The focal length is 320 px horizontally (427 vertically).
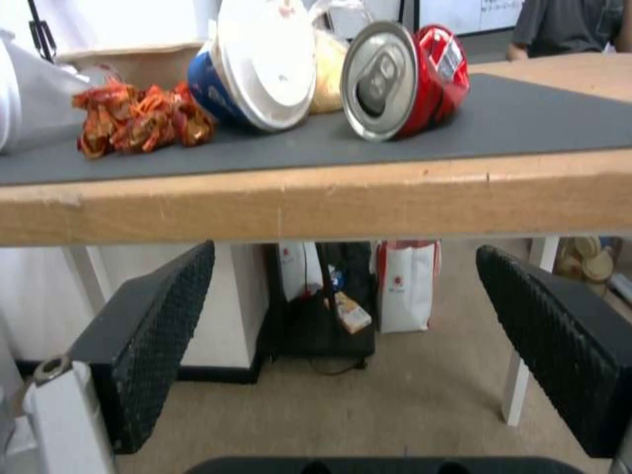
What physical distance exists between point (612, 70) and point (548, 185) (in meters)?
0.323

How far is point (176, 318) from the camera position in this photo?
3.53 inches

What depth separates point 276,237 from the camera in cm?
16.1

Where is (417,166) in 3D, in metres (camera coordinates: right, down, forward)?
(0.049, -0.026, 0.153)

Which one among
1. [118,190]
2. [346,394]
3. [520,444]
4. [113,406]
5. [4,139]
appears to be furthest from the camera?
[346,394]

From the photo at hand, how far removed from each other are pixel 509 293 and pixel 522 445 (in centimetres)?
96.4

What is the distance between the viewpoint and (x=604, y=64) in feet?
1.276

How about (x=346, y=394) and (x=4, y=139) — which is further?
(x=346, y=394)

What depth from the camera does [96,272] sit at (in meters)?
0.985

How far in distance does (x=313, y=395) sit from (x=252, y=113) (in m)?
0.916

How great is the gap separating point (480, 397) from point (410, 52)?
39.81 inches

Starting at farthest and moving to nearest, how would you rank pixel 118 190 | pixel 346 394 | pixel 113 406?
1. pixel 346 394
2. pixel 118 190
3. pixel 113 406

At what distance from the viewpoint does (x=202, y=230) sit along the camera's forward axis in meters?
0.165

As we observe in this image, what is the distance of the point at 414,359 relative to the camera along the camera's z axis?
110.7cm

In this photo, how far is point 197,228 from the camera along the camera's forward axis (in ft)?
0.541

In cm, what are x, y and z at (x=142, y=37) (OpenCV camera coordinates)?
(-40.7, -35.3, 73.7)

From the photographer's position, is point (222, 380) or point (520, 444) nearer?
point (520, 444)

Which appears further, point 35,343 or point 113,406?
point 35,343

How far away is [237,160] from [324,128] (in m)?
0.079

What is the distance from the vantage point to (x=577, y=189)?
12.9 cm

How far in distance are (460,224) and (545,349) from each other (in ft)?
0.199

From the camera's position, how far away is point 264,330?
1.165 metres

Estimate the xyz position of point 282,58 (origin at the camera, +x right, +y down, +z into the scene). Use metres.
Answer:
(-0.025, -0.098, 0.231)
